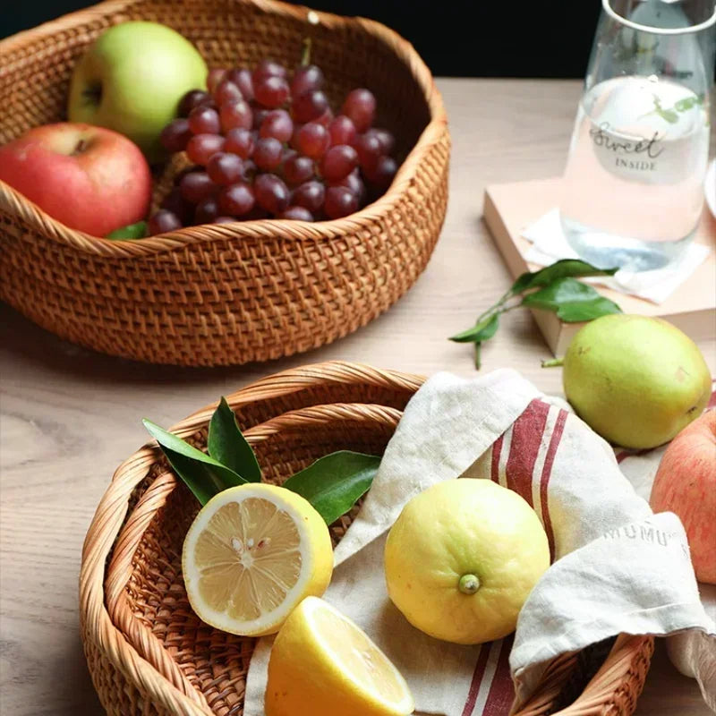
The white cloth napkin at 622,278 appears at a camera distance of 80.7 centimetres.
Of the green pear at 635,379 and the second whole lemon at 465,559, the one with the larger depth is the green pear.
